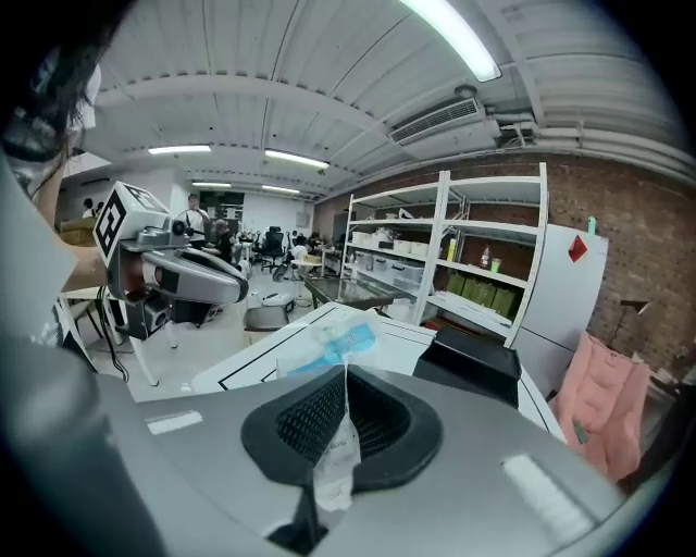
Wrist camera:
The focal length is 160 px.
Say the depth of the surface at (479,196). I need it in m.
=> 1.5 m
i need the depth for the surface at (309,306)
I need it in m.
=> 2.6 m
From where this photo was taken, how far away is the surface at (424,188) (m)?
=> 1.8 m
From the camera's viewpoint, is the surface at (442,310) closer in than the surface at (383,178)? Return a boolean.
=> True
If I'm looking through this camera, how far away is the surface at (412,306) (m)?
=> 2.1 m
